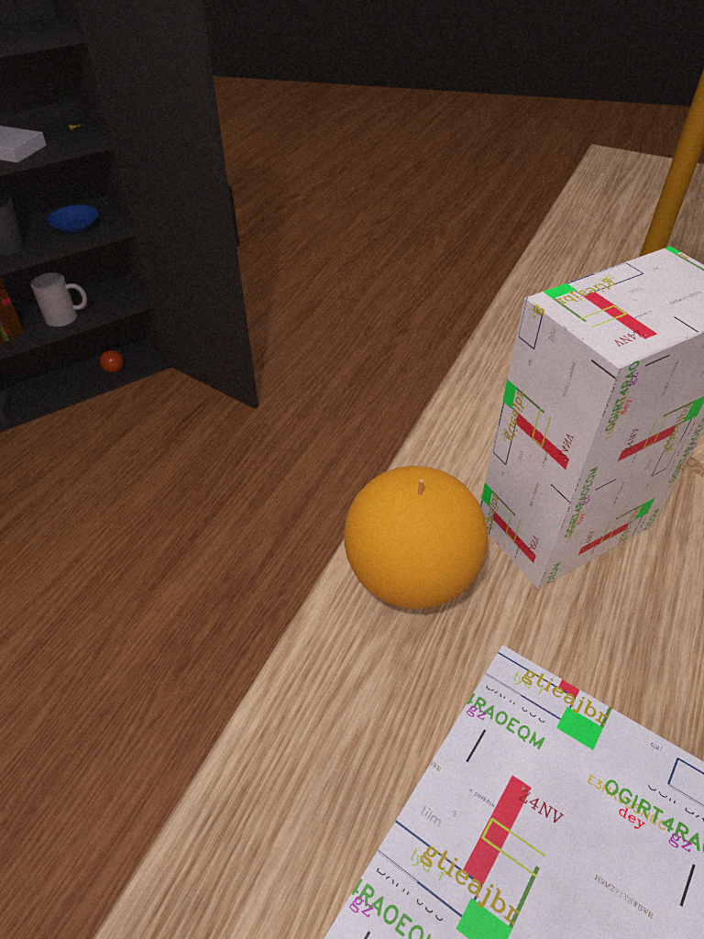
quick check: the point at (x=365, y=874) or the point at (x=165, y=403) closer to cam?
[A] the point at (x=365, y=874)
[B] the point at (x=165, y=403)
A
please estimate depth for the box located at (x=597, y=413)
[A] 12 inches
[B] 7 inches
A
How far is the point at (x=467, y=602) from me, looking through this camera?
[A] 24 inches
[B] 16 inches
B
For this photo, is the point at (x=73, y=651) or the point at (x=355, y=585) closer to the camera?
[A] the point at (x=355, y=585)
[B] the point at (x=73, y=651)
A
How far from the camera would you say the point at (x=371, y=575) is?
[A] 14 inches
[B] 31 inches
A
